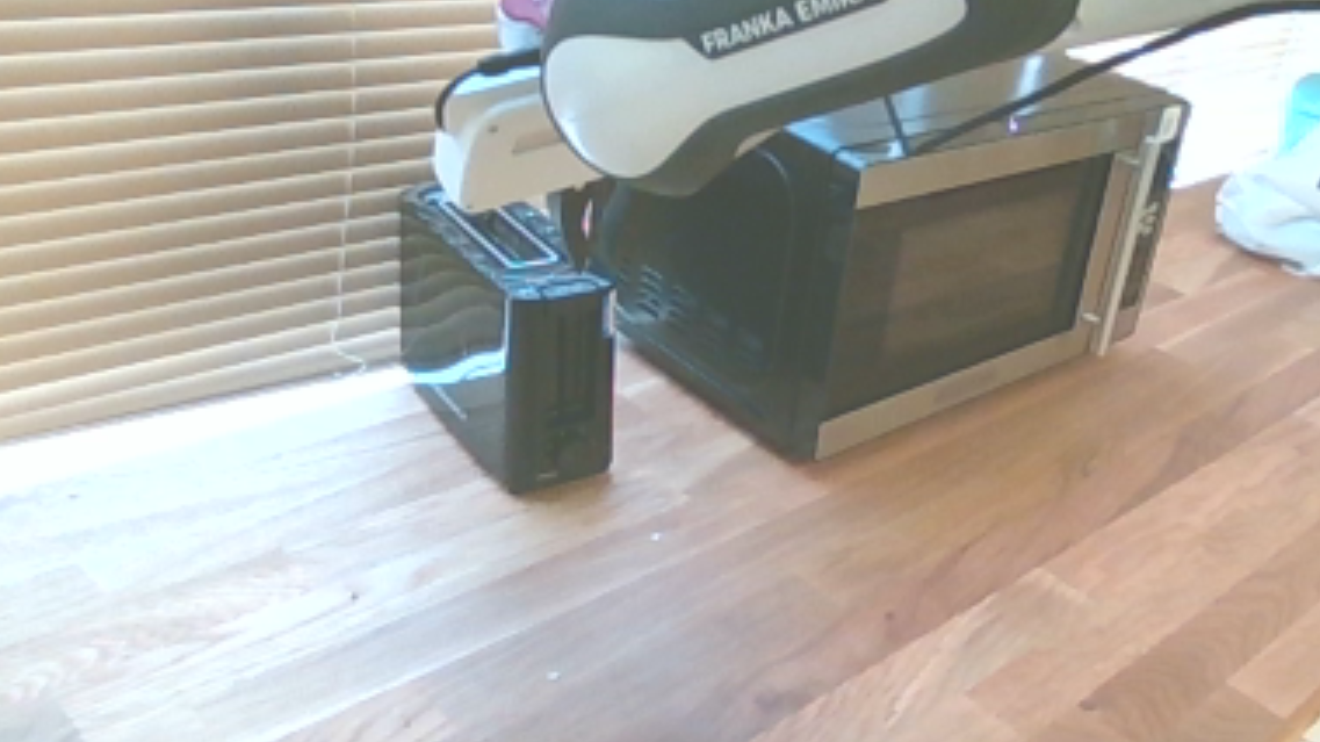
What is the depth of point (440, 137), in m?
0.724
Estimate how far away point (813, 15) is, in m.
0.492
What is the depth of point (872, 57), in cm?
49.1
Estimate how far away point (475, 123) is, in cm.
69.7
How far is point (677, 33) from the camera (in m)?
0.528
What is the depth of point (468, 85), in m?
0.690
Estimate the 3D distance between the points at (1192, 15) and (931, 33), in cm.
8.8
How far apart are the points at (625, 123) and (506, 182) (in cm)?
20.4
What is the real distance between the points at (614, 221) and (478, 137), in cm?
16.4
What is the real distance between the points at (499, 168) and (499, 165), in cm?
0.3
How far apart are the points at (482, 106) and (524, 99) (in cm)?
2.1
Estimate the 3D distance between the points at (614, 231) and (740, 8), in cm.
37.4
